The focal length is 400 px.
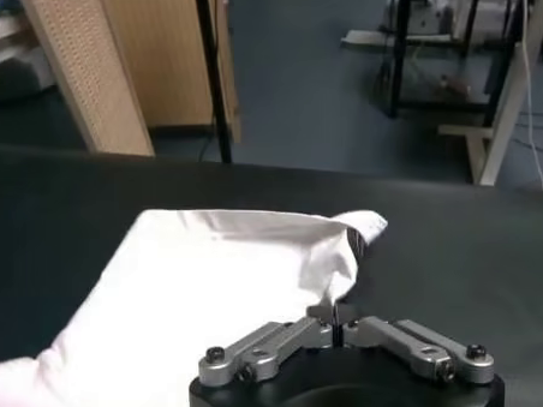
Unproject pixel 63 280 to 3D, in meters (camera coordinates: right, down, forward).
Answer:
(-0.130, 0.048, 0.260)

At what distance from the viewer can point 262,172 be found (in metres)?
0.335

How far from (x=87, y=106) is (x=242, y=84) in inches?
67.34

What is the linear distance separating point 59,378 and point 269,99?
2.294 meters

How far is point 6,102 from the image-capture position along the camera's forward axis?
2385 millimetres

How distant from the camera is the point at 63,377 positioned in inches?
8.17

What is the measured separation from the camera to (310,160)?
6.046ft

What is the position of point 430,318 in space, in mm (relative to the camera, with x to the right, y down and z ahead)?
(89, 65, 211)

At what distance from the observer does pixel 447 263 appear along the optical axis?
0.240 m

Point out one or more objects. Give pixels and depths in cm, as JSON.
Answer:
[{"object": "cloth", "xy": [191, 289], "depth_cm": 24.6}]

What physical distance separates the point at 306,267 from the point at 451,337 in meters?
0.101

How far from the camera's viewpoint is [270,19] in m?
3.661

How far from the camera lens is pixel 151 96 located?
178.9cm

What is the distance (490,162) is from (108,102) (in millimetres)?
1291

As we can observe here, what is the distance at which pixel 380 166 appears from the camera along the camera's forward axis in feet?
5.743

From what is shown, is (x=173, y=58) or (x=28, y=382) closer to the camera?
(x=28, y=382)

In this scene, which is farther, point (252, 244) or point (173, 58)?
point (173, 58)

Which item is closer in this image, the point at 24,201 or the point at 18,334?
the point at 18,334
